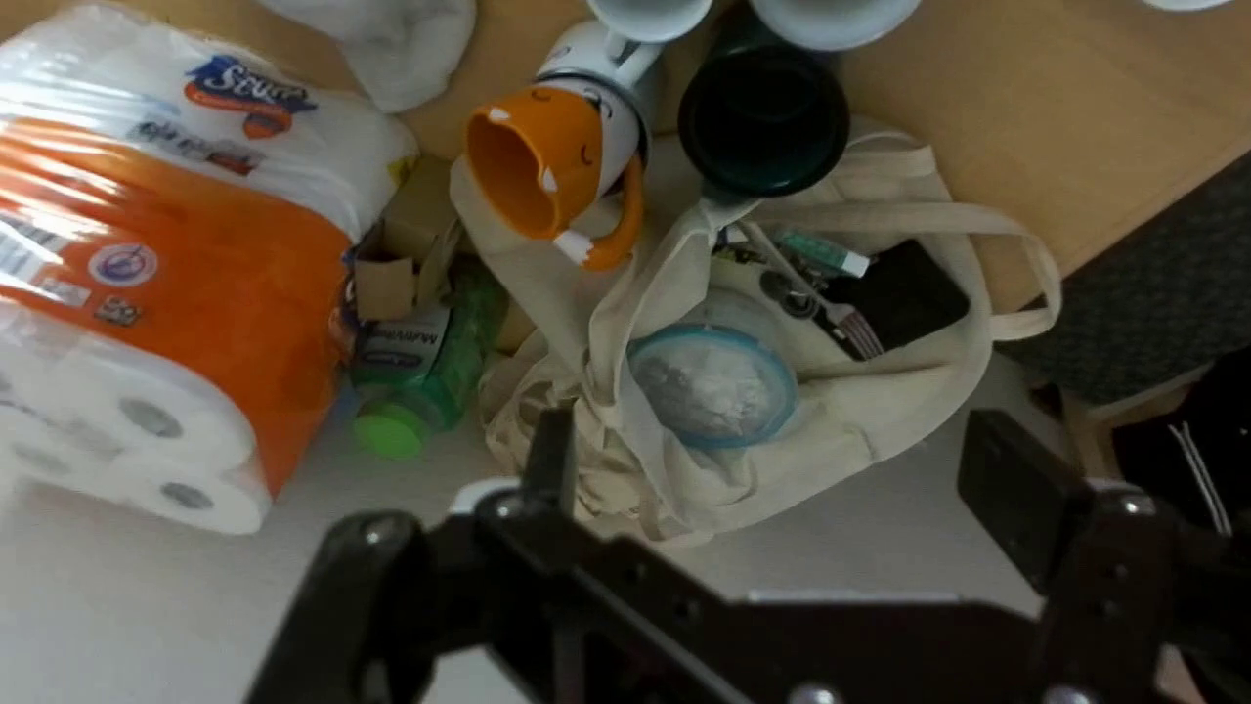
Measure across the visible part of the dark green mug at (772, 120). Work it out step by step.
True size ≈ 10.1 cm
Endpoints: (694, 79), (840, 156)
Apparent size = sqrt((840 - 694)^2 + (156 - 79)^2) = 165 px
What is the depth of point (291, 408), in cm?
50.0
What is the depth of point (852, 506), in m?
0.901
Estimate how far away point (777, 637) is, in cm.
7.8
